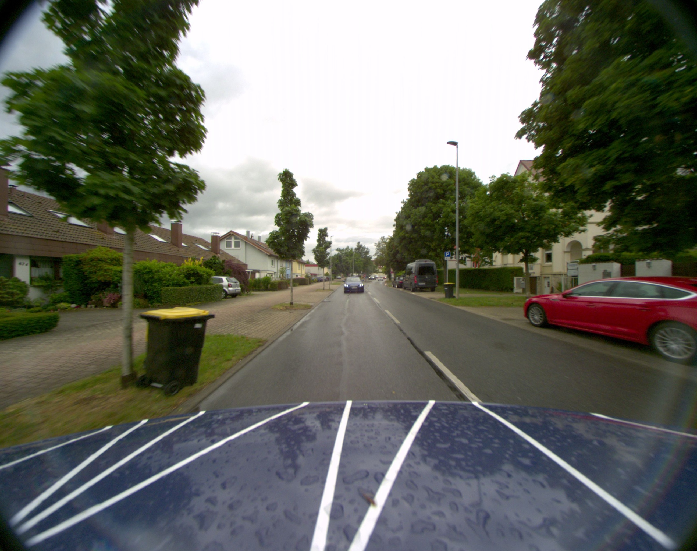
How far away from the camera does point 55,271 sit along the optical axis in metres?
11.1

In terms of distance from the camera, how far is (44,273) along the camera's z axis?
1088 centimetres

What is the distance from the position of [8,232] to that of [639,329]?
19549mm

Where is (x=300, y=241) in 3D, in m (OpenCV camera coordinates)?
(-2.35, -1.75, 11.62)

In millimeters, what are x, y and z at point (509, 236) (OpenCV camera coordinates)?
(7774, -2002, 11891)

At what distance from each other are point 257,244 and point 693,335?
40.1m

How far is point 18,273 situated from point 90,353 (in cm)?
956

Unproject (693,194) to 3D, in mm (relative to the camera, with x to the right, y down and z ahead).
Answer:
(6130, -1486, 4373)

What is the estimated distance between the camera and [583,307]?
212 inches

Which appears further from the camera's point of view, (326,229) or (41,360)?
(326,229)

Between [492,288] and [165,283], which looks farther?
[492,288]

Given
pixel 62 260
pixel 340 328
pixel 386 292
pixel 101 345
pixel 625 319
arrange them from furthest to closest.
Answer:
pixel 386 292 → pixel 62 260 → pixel 340 328 → pixel 101 345 → pixel 625 319

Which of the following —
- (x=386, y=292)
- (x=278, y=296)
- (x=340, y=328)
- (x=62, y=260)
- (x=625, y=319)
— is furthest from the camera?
(x=386, y=292)

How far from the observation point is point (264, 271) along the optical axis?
35506mm

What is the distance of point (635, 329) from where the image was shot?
4349 mm

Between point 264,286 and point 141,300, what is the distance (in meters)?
15.4

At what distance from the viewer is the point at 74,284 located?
10724 mm

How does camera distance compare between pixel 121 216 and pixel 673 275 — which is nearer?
pixel 121 216

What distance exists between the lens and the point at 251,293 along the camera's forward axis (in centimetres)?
1986

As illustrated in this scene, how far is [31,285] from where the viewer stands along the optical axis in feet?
33.7

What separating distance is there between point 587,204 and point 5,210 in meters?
20.5

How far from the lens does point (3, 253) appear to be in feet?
30.2

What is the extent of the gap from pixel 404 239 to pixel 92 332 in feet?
75.5
